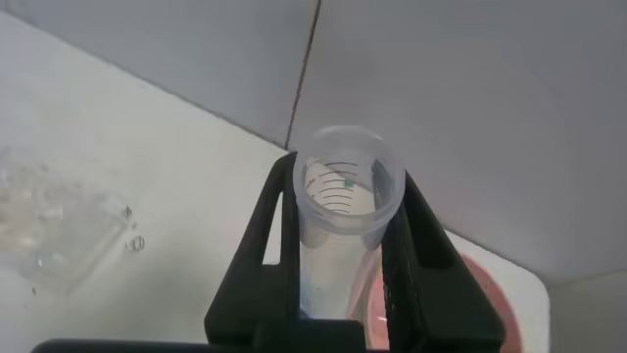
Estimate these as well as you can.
In this photo, of the point at (159, 254) and the point at (419, 73), the more distant one is the point at (159, 254).
In this photo, of the point at (77, 40) and the point at (331, 58), the more distant one is the point at (77, 40).
In this photo, of the point at (368, 124) and the point at (523, 249), the more distant one is the point at (523, 249).
